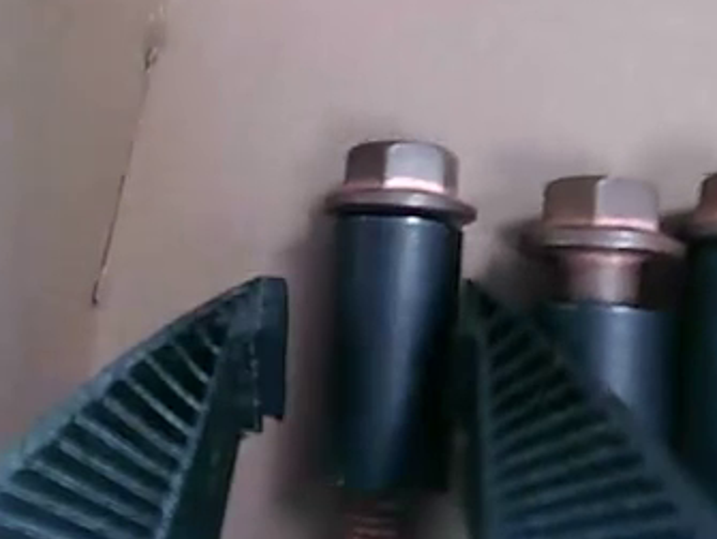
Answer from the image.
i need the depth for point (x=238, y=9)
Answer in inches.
6.1 inches
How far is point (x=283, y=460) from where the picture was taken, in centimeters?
14.2 centimeters
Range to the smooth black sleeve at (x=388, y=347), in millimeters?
124 millimeters
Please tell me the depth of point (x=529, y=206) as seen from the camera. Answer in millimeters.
139 millimeters
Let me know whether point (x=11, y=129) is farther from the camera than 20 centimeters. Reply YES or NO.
NO
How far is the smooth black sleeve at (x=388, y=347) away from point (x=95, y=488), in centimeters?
4.2 centimeters
